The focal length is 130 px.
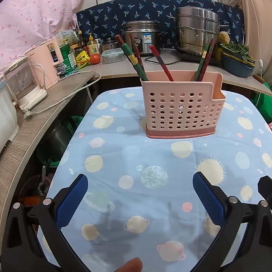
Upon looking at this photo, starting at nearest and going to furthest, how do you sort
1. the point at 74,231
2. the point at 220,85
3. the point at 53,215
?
the point at 53,215
the point at 74,231
the point at 220,85

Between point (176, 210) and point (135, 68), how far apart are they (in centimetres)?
25.4

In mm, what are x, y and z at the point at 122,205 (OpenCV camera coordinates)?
(-26, 128, 212)

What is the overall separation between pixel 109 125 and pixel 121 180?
174 millimetres

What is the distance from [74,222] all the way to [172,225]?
18.3 cm

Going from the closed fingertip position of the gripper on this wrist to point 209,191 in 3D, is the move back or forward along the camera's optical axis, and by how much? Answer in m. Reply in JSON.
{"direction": "back", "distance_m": 0.054}

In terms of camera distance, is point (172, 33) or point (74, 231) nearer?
point (74, 231)

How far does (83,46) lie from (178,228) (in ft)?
3.604

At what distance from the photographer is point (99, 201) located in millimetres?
219

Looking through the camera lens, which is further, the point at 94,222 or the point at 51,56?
the point at 51,56

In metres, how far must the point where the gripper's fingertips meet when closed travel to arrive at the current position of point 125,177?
0.133

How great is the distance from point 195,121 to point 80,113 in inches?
24.96

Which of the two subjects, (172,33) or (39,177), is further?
(172,33)

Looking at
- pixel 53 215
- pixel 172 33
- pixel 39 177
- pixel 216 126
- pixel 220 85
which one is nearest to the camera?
pixel 53 215

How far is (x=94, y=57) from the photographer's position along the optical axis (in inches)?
27.79

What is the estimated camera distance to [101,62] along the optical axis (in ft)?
2.427

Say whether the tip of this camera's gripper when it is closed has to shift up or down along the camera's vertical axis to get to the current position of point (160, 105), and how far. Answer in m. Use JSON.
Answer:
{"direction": "up", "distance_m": 0.096}

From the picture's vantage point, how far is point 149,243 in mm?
158

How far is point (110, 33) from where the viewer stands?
85.4 cm

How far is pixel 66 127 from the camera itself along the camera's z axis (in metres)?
0.568

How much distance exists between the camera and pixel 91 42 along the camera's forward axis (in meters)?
0.753

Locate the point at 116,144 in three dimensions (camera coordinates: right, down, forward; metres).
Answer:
(-0.049, 0.021, 0.314)

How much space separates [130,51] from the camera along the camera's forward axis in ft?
0.530

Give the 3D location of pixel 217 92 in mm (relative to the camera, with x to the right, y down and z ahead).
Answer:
(195, -105, 249)

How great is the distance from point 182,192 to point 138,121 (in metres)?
0.223

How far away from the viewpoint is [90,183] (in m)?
0.248

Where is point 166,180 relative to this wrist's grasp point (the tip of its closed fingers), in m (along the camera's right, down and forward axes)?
(0.057, 0.053, 0.104)
